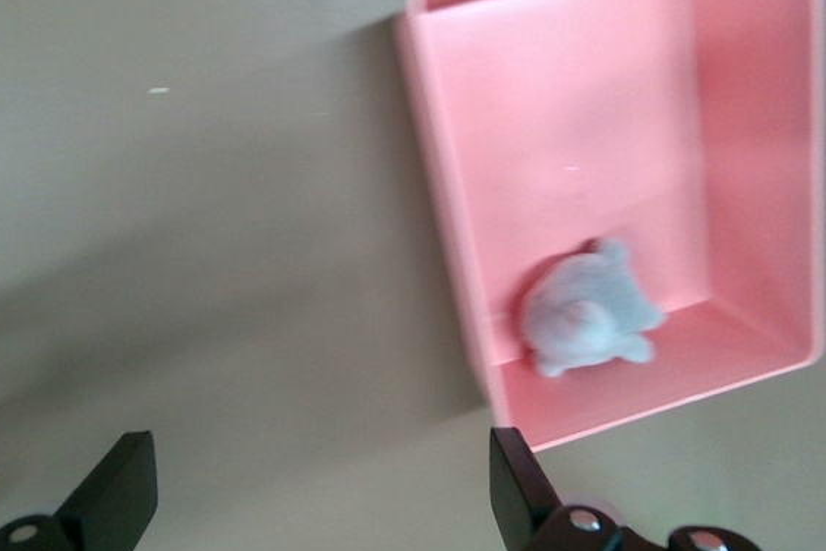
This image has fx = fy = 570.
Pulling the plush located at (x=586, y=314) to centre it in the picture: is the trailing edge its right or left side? right
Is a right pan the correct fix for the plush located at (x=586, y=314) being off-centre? yes
